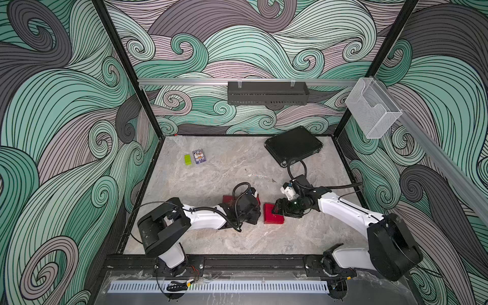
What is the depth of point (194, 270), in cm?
72.3
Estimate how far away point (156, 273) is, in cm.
72.6
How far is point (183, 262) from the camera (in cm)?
63.1
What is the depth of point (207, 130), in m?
1.242
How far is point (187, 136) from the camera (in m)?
1.243
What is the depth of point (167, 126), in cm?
122.0
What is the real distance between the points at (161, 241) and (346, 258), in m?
0.564
